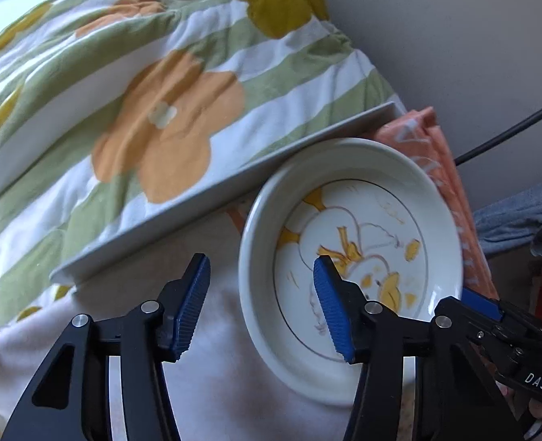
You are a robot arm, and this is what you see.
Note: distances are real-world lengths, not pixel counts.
Between the spot at (80,45) and the spot at (169,92), the distance is 18.6 cm.
The spot at (169,92) lies at roughly 34.1 cm from the camera.
The depth of the spot at (84,95) minus the depth of the spot at (457,286) comes out to 12.2 cm.
The picture puts the spot at (295,6) at a depth of 36.8 cm.
The estimated depth of the spot at (80,45) from the camera is 22.7 cm.
